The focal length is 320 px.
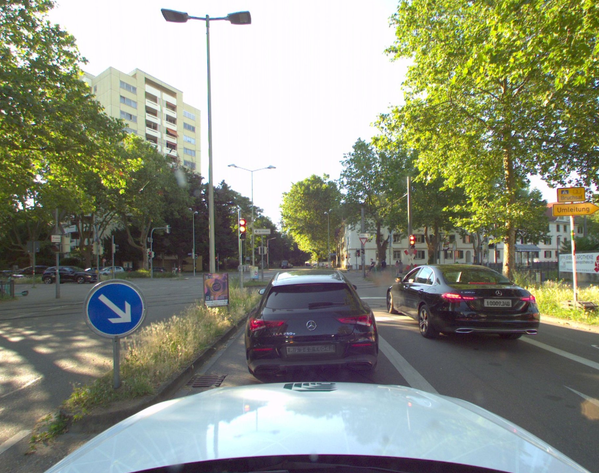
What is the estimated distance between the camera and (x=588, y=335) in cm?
622

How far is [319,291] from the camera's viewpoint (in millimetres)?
4013

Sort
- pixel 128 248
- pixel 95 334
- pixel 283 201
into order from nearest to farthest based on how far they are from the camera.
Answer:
pixel 95 334
pixel 128 248
pixel 283 201

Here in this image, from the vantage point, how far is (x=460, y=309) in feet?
17.1

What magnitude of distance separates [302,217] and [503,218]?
161ft

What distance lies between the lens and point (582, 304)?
8070mm

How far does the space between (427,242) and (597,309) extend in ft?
137

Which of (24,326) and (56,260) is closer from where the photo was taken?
(24,326)

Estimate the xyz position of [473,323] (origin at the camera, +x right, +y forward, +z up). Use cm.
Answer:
(292, 515, -144)

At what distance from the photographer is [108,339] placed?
6.75 meters

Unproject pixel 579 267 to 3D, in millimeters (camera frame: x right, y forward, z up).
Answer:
(18402, 20373, -2016)

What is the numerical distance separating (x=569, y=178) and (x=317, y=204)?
49.5m

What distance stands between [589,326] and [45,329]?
1338 cm

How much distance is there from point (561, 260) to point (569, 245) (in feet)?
12.6

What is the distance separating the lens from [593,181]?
50.5 ft

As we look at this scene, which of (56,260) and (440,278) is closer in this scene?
(440,278)

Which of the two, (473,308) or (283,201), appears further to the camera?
(283,201)

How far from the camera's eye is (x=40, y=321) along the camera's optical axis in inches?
378

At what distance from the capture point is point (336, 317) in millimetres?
3671

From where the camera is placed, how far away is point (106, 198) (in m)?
36.9

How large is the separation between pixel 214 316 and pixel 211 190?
333 centimetres

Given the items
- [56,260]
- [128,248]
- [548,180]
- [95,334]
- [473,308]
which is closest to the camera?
[473,308]

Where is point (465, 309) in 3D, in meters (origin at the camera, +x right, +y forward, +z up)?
(2.78, 5.16, -1.21)
